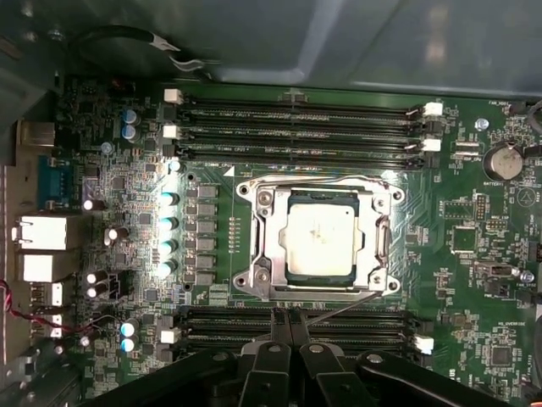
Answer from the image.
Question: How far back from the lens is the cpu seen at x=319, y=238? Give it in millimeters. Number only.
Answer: 202

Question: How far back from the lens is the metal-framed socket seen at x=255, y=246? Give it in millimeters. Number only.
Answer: 204

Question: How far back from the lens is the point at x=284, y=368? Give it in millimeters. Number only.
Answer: 98

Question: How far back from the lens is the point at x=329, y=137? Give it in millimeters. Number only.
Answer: 207

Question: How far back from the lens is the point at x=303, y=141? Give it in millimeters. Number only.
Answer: 204

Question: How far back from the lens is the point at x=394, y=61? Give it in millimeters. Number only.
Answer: 169

